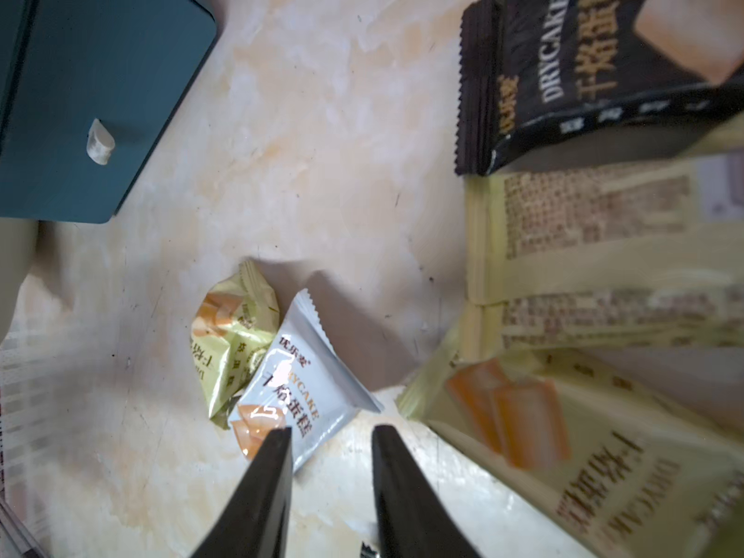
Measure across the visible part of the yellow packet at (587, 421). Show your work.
Actual span ≈ 4.0 cm
Edge pixels: (536, 506), (616, 374)
Span in the image = sqrt((616 - 536)^2 + (506 - 374)^2) = 154 px
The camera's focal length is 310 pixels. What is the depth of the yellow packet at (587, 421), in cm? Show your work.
Depth = focal length * actual span / span in the image = 310 * 4.0 / 154 = 8.1 cm
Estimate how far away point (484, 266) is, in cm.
8.7
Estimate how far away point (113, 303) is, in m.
0.28
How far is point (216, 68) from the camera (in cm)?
19.1
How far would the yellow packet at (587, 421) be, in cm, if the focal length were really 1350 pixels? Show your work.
Depth = focal length * actual span / span in the image = 1350 * 4.0 / 154 = 35.1 cm
